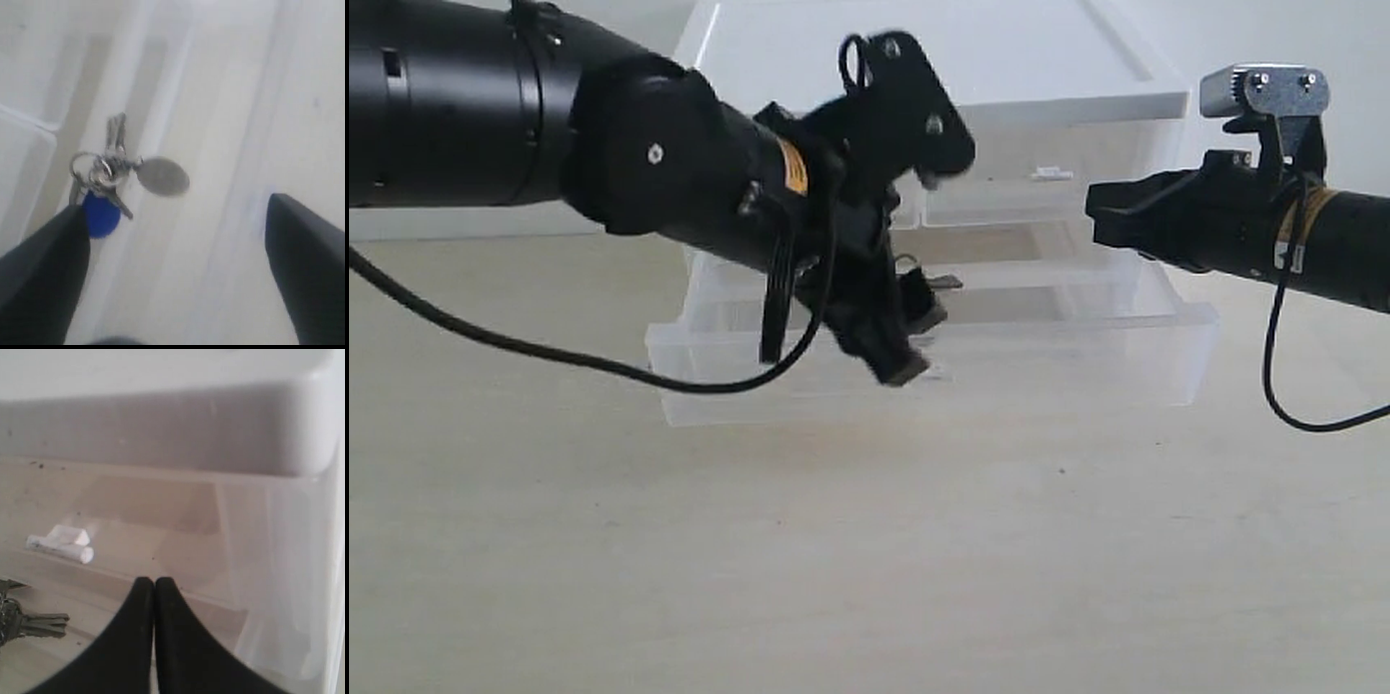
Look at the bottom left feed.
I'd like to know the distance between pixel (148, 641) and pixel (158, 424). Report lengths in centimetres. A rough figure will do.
5 cm

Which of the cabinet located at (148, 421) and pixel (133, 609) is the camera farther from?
pixel (133, 609)

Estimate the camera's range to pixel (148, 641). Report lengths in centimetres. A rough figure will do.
8 cm

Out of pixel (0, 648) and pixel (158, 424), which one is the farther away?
pixel (0, 648)

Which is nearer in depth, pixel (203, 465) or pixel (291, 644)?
pixel (203, 465)

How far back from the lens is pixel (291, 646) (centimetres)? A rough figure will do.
12 cm

